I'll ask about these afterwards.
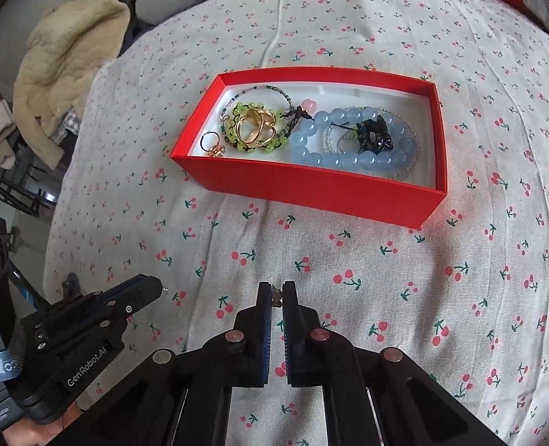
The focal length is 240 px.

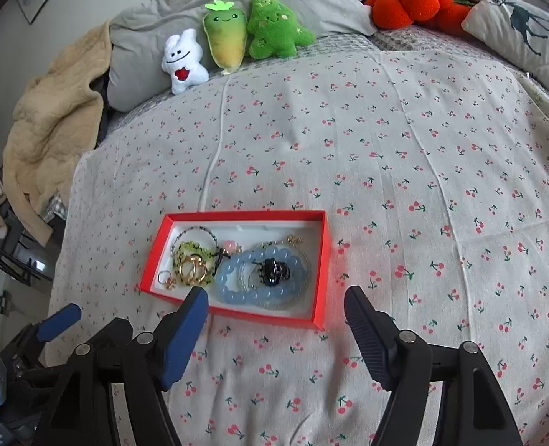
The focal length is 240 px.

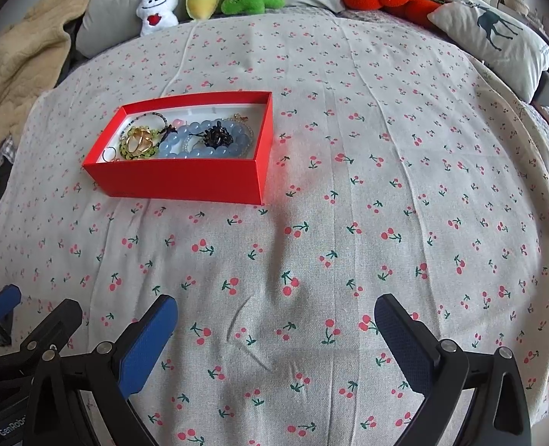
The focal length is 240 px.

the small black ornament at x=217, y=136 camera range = 18.4 centimetres
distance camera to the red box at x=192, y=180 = 18.1 centimetres
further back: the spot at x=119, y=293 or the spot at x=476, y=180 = the spot at x=476, y=180
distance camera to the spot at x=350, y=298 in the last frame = 15.8 centimetres
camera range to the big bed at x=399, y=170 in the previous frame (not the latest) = 24.1 centimetres
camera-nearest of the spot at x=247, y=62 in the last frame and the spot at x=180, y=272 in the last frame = the spot at x=180, y=272 in the last frame
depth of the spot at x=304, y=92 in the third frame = 26.3 centimetres
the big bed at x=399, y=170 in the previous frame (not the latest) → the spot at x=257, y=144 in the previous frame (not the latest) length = 20.3 centimetres
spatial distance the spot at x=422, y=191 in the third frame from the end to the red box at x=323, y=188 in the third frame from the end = 5.8 centimetres
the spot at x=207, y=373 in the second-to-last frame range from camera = 19.9 centimetres
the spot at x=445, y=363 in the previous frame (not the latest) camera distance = 5.5 centimetres
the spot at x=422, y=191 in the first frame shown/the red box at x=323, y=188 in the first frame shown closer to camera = the spot at x=422, y=191 in the first frame shown
